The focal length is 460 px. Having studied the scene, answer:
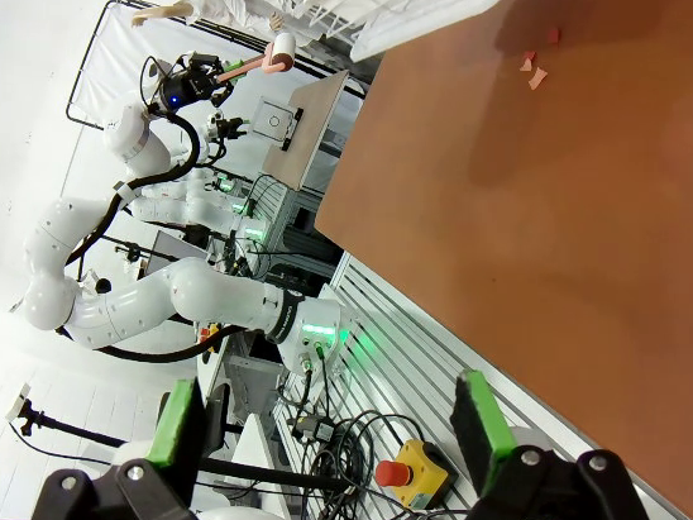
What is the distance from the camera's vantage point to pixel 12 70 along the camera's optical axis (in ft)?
8.884

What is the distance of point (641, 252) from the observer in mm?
369

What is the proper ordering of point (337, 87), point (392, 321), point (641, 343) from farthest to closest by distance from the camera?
1. point (337, 87)
2. point (392, 321)
3. point (641, 343)

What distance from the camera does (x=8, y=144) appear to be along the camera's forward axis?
9.425 feet

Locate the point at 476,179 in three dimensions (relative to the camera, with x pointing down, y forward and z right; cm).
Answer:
(-12.2, 66.3, 19.5)

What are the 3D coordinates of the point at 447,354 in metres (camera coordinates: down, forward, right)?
(0.149, 0.701, 0.159)

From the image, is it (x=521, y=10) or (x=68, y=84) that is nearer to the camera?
(x=521, y=10)

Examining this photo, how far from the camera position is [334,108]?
78.04 inches

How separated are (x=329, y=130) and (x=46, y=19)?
2.651 meters

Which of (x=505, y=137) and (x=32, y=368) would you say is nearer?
(x=505, y=137)

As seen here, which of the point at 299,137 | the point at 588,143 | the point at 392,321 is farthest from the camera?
the point at 299,137

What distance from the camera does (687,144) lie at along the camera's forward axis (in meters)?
0.342

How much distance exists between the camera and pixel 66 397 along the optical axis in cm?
263.8

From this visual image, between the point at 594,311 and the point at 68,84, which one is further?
the point at 68,84

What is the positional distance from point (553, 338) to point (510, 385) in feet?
0.390

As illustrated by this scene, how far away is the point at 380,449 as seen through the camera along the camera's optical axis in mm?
751

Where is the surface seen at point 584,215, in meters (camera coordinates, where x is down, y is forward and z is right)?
(-0.049, 0.451, 0.259)

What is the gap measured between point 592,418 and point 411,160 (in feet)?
2.023

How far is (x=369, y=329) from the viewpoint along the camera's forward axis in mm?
929

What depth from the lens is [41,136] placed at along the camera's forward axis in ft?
9.686

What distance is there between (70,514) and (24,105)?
3.917m

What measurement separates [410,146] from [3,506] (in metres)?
2.528

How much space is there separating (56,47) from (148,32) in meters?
0.797
